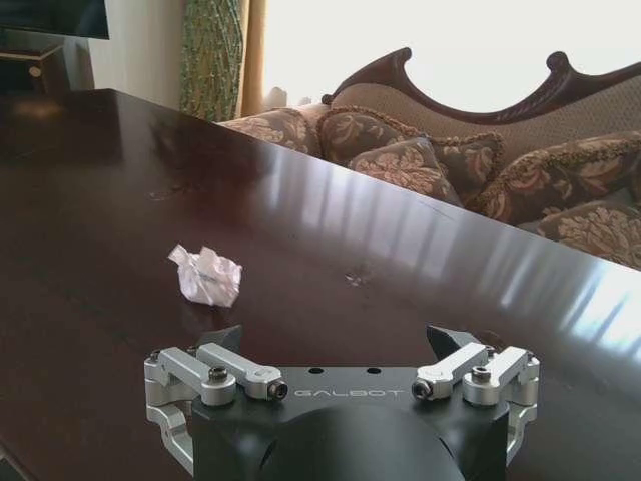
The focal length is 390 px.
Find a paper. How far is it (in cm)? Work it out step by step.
Pixel: (207, 277)
Edges: (177, 271), (239, 281)
Size in pixels = sqrt((239 - 177)**2 + (281 - 271)**2) = 63 px
Physical size ~ 4.4 cm
Distance from the camera = focal length * physical size / size in pixels = 390 * 4.4 / 63 = 27.2 cm
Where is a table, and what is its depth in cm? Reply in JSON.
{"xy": [101, 201], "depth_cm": 37.3}
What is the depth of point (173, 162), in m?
0.48
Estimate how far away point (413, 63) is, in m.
1.65
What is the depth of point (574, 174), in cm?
121.8
